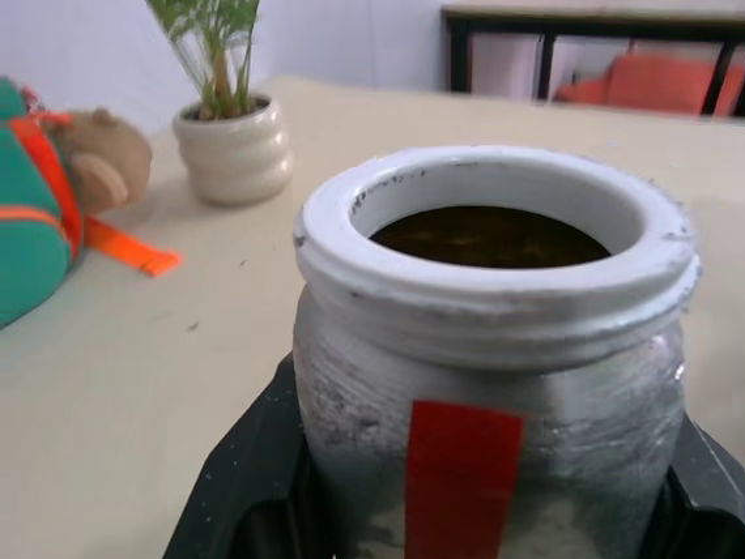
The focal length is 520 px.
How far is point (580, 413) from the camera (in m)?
0.054
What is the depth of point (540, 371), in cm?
5.3
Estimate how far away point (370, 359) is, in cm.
5.5
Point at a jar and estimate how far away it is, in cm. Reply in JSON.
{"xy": [584, 453], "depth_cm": 5.4}
